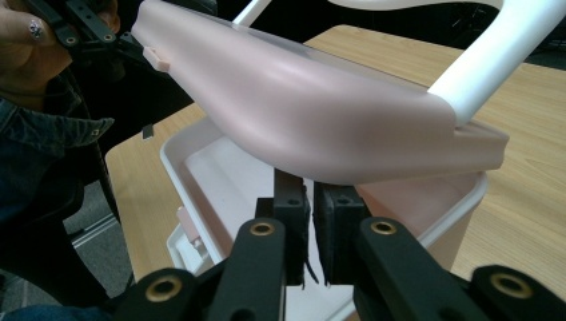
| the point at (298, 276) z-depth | 76 mm. |
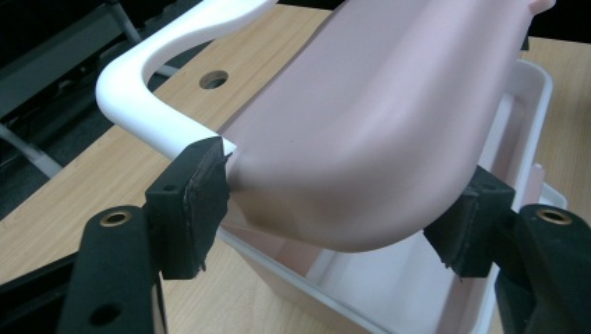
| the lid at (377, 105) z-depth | 71 mm. |
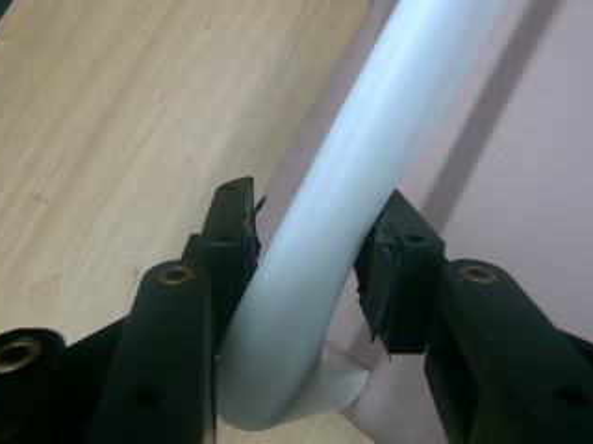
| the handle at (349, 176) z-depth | 87 mm. |
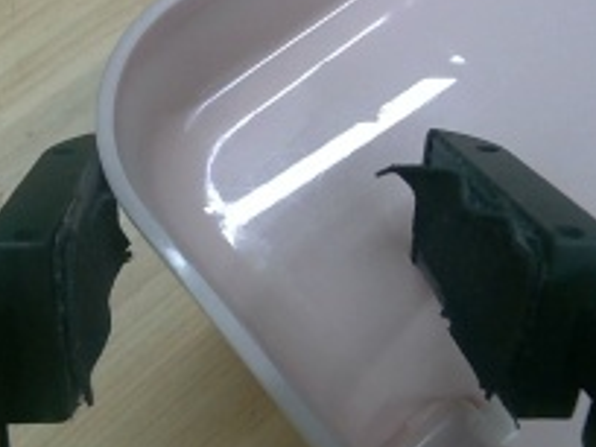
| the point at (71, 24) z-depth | 207 mm. |
